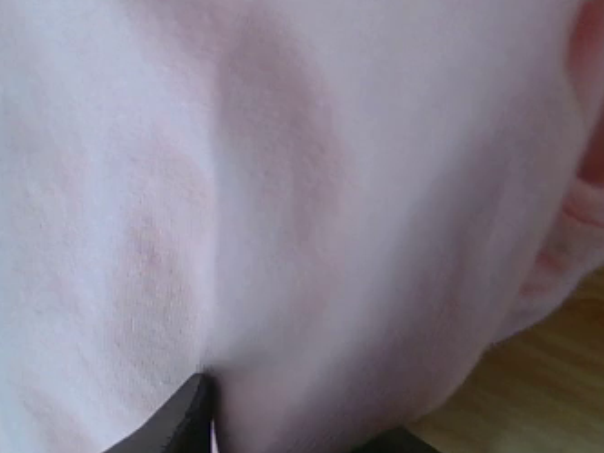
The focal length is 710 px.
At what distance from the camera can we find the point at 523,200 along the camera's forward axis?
0.315 ft

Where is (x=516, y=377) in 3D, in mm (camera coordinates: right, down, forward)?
(37, 26, 121)

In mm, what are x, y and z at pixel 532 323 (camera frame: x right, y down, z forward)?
(36, 15, 109)

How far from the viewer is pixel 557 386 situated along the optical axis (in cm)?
11.7

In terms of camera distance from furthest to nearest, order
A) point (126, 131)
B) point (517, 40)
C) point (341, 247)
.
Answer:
1. point (126, 131)
2. point (341, 247)
3. point (517, 40)

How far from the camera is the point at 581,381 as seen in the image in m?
0.114

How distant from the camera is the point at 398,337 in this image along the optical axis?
0.354ft

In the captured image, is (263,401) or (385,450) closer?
(385,450)

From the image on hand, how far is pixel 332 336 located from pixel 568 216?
0.040 meters

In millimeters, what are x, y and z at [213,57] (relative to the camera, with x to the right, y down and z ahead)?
(-14, -27, 116)

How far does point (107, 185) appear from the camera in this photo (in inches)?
5.47

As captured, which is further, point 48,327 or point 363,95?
point 48,327

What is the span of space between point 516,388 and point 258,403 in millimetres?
45

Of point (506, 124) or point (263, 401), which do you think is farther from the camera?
point (263, 401)

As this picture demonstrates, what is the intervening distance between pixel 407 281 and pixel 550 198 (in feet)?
0.077

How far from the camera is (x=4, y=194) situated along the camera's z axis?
6.24 inches

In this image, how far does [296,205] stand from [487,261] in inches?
1.25

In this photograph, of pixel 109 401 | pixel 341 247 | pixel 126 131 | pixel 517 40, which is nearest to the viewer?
pixel 517 40

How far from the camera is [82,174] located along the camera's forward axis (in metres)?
0.142

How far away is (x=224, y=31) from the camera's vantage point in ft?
0.375

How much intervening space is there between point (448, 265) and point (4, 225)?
0.353 feet

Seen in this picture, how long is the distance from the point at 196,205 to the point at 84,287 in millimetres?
39

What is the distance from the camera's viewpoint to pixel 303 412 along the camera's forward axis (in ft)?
0.383
